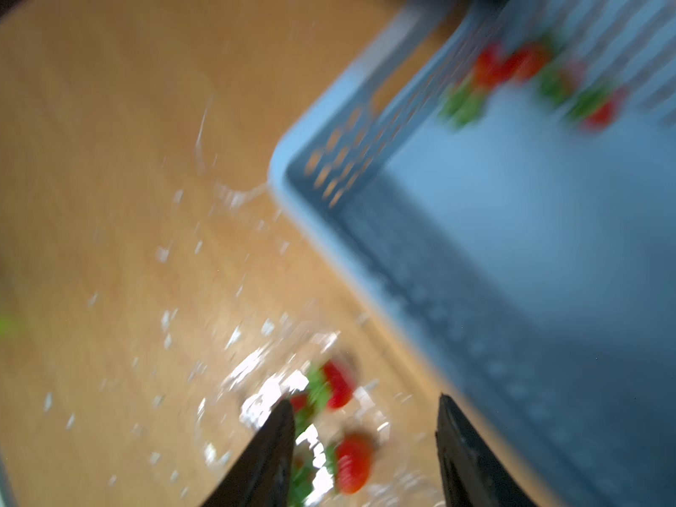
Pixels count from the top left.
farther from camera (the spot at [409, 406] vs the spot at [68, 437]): the spot at [68, 437]
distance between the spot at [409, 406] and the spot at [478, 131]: 18.5 centimetres
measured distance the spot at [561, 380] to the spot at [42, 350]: 39.2 centimetres
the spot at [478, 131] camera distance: 20.0 centimetres
